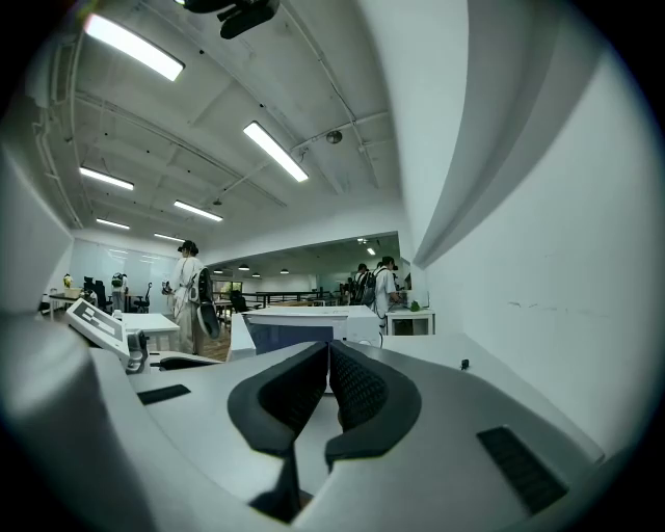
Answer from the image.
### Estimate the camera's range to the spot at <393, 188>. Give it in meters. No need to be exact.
2.85 m

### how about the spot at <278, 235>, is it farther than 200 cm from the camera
Yep

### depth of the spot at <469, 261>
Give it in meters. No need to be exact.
0.71 m

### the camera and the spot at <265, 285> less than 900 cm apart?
Yep

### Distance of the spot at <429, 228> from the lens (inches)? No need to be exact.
40 in

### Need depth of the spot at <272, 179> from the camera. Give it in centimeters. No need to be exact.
297 cm

